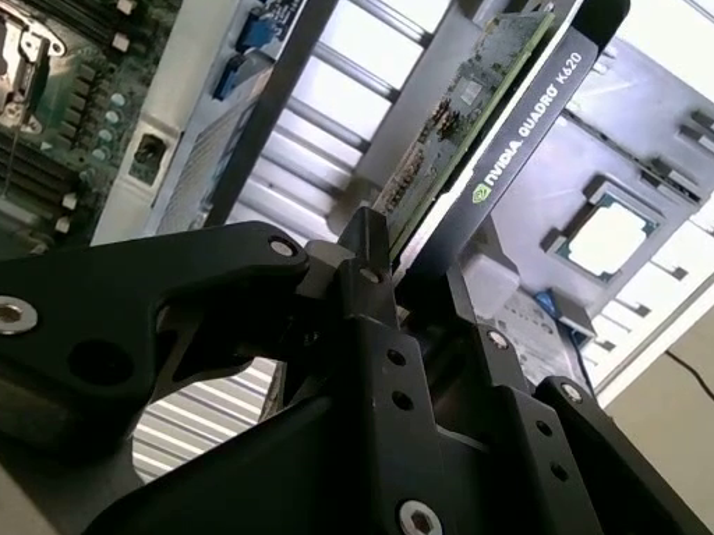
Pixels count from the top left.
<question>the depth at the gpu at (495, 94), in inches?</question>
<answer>4.8 inches.</answer>
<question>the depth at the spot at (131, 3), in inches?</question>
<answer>12.1 inches.</answer>
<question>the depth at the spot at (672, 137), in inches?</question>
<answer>13.7 inches.</answer>
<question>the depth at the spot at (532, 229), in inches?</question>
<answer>15.2 inches.</answer>
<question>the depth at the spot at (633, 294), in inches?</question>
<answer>16.2 inches.</answer>
